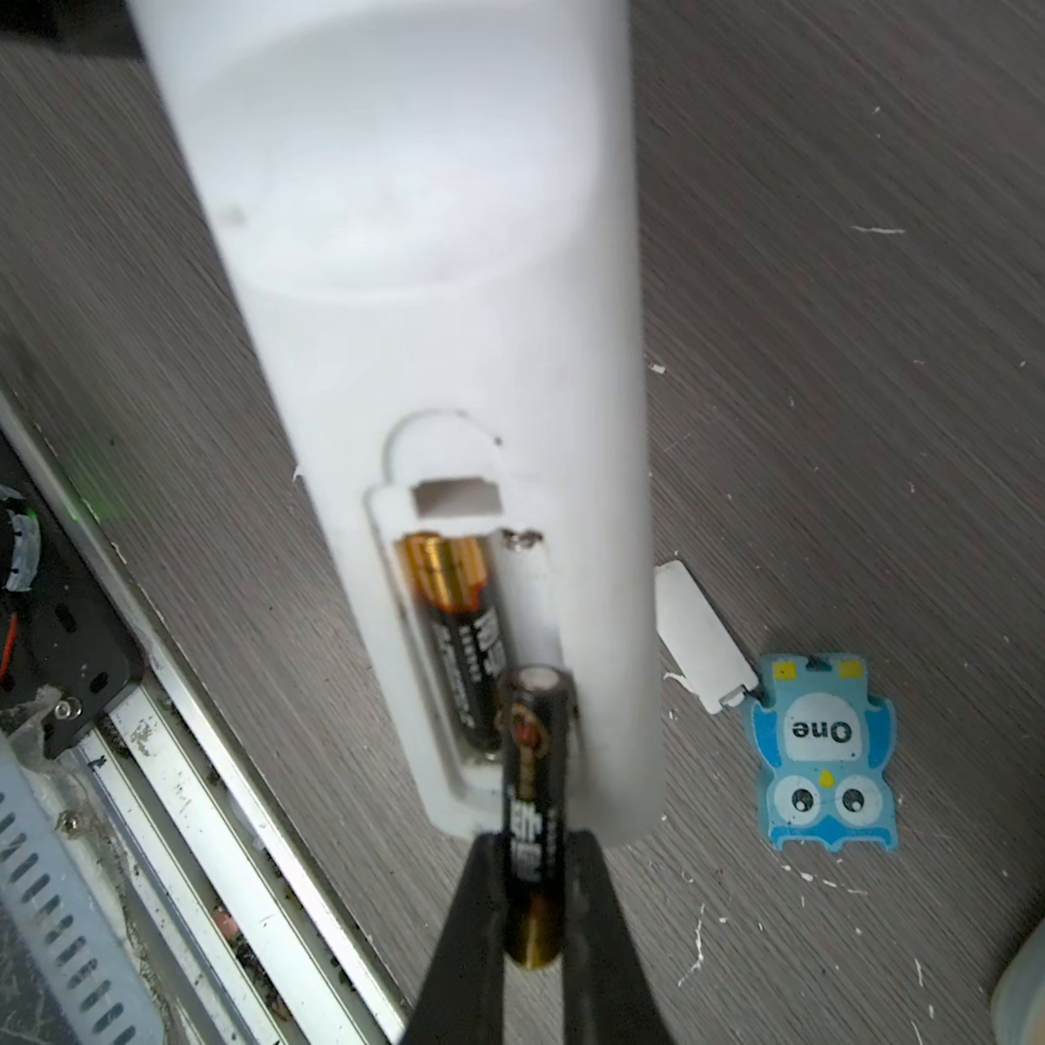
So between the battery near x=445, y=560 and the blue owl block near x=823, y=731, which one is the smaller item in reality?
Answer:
The battery
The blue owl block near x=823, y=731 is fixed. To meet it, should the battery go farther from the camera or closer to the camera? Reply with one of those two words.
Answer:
Farther
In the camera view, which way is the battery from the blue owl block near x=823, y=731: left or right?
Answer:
Left
